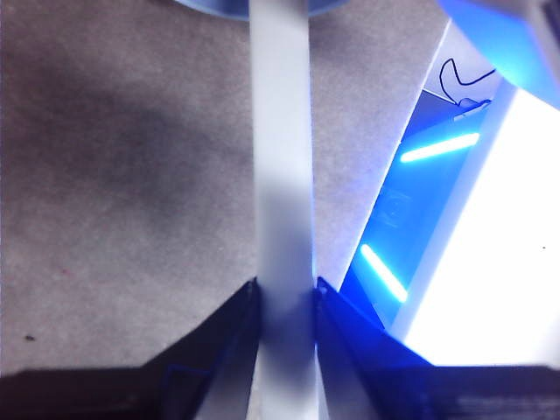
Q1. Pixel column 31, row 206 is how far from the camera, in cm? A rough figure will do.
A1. roughly 22 cm

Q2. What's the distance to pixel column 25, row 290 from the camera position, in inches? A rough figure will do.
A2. roughly 9 in

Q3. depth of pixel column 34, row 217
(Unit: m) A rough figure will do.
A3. roughly 0.22 m

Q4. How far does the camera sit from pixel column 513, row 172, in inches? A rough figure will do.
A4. roughly 9 in

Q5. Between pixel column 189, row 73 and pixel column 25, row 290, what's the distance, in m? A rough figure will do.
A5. roughly 0.15 m

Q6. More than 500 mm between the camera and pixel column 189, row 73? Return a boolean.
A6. false

